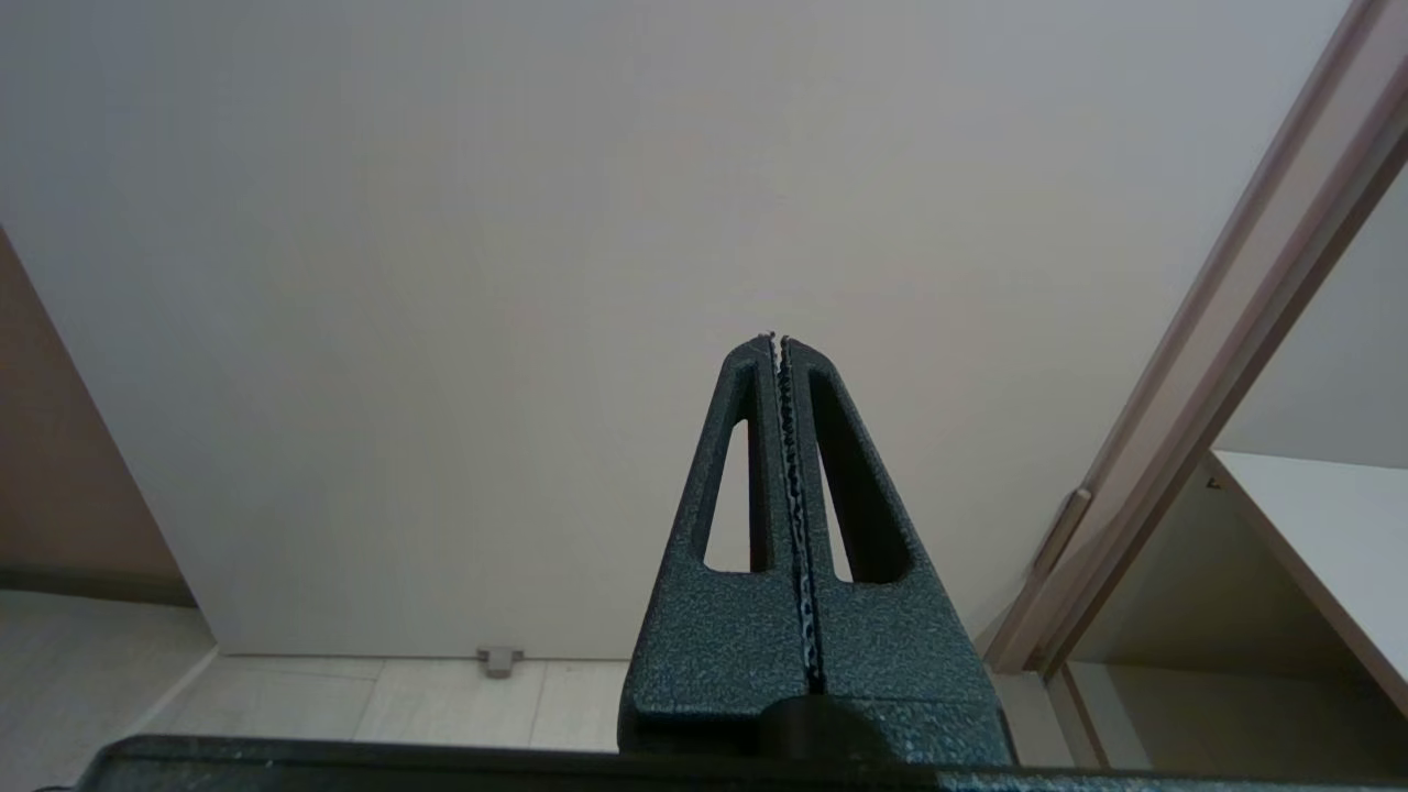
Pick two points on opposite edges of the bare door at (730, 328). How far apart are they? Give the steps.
Actual span ≈ 92.3 cm
Opposite edges: (56, 328), (1164, 328)
Span in the image = 1164 − 56 = 1108 px
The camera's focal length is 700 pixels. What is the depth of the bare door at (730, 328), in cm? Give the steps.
Distance = focal length × actual span ÷ span in the image = 700 × 92.3 ÷ 1108 = 58.3 cm
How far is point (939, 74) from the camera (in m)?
0.460
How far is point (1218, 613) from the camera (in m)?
0.769
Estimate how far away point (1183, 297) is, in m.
0.567
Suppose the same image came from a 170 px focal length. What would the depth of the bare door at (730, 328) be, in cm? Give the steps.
Distance = focal length × actual span ÷ span in the image = 170 × 92.3 ÷ 1108 = 14.2 cm
